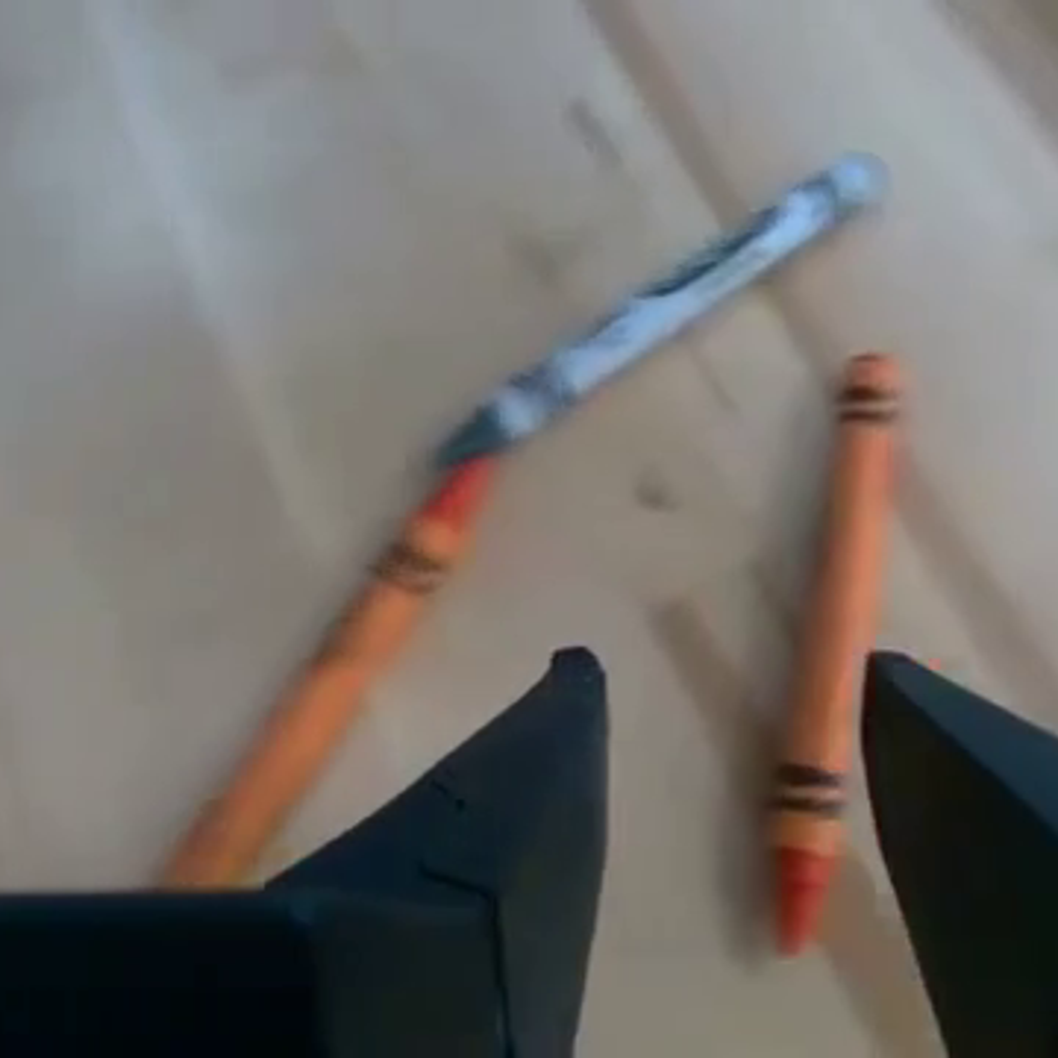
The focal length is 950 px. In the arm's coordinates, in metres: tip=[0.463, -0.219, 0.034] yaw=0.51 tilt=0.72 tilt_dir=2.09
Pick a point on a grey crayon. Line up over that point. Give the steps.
Grey crayon: pixel (659, 295)
Where the gripper would land: (732, 738)
Error right in the image ≈ -0.011 m
Error up in the image ≈ 0.074 m
Image right, in the arm's axes = (cos(yaw), sin(yaw)) = (cos(0.51), sin(0.51)) = (0.873, 0.488)
Image up, in the arm's axes = (-sin(yaw), cos(yaw)) = (-0.488, 0.873)
Move = error right × image right + error up × image up = -0.011 × (0.873, 0.488) + 0.074 × (-0.488, 0.873) = (-0.046, 0.059) m
New position = tip + move = (0.463, -0.219) + (-0.046, 0.059) = (0.417, -0.160) m
Distance to move = √((-0.046)² + 0.059²) = 0.075 m
Lined up already (within 0.02 m)? 0.075 ≥ 0.02, so no
